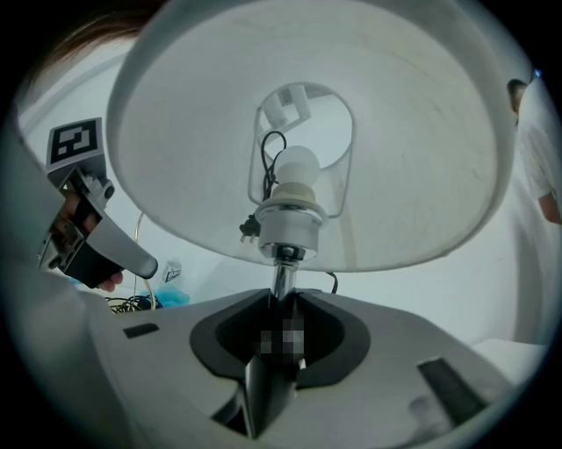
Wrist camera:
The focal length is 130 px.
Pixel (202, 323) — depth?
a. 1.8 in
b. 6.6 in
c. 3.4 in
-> a
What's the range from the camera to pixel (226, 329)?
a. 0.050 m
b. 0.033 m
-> a
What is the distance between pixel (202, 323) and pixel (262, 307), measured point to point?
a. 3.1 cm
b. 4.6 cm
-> b
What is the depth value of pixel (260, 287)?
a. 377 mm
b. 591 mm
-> a
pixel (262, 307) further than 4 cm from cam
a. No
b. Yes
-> b
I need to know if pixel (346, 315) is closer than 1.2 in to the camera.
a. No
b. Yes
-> a
